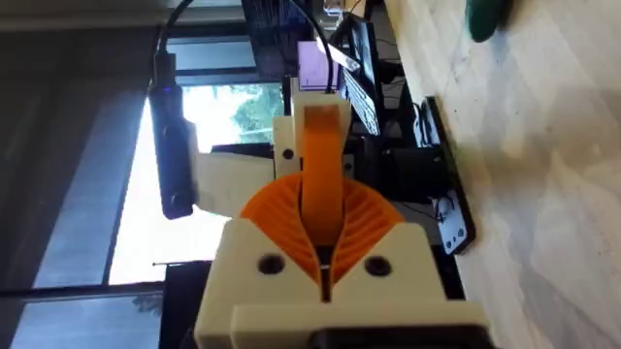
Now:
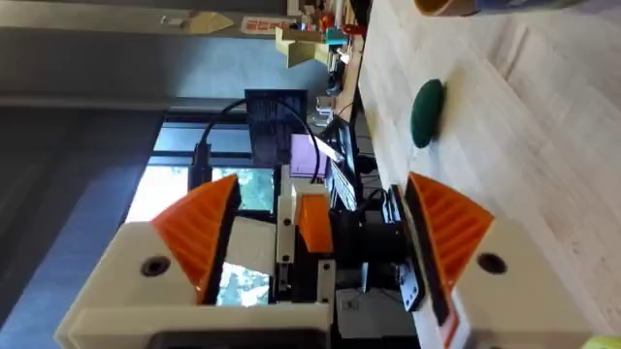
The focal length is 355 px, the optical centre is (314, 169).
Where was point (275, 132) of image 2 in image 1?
[279, 41]
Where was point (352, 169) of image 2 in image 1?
[371, 77]
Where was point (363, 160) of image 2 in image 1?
[385, 66]
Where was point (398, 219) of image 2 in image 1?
[436, 142]
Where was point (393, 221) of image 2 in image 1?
[429, 144]
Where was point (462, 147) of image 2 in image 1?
[560, 35]
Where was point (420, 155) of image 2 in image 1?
[474, 53]
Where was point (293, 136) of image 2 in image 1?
[299, 43]
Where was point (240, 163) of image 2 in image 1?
[245, 78]
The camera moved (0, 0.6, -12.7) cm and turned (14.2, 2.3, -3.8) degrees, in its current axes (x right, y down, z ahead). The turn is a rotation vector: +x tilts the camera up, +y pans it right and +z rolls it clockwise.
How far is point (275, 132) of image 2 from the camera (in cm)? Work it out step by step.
In image 1: (279, 41)
Lens distortion: small
Without the rotation = (279, 41) rotated by (-14.2, -2.3, 3.8) degrees = (272, 131)
Disparity in x = 272 - 275 = -3 px, too small to triangulate
Estimated depth ≈ 214.7 cm
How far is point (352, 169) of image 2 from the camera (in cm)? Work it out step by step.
In image 1: (371, 77)
Lens distortion: small
Without the rotation = (371, 77) rotated by (-14.2, -2.3, 3.8) degrees = (358, 171)
Disparity in x = 358 - 352 = 6 px, too small to triangulate
Estimated depth ≈ 94.8 cm
